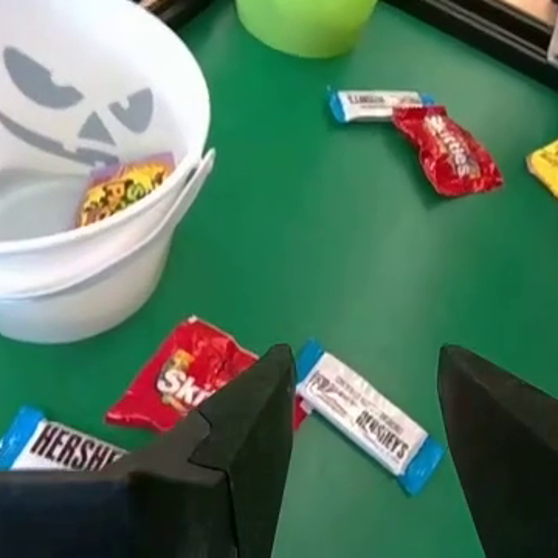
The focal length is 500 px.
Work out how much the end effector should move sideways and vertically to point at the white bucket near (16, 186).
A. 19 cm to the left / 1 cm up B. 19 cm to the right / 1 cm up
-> A
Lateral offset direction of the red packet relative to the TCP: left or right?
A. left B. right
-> A
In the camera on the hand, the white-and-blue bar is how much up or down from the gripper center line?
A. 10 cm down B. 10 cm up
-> A
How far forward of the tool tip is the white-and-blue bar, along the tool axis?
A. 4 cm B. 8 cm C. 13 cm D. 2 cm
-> C
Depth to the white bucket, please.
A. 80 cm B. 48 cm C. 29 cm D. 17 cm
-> C
